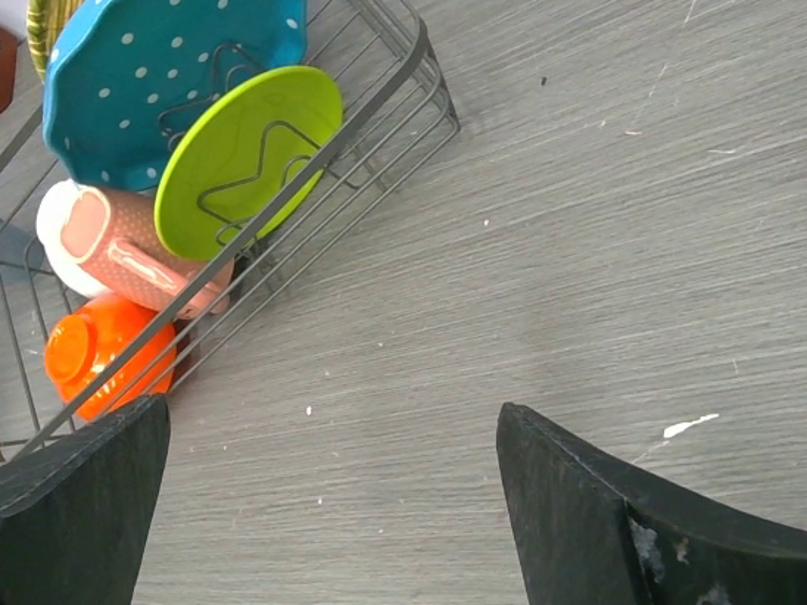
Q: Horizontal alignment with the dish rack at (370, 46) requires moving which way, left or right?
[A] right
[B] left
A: A
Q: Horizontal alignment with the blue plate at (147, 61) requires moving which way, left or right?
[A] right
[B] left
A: B
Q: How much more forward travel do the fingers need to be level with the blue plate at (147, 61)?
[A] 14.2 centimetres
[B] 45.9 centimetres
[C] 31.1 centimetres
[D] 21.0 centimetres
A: C
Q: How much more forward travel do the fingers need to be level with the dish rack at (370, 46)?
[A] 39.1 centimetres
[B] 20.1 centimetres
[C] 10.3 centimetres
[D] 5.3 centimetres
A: A
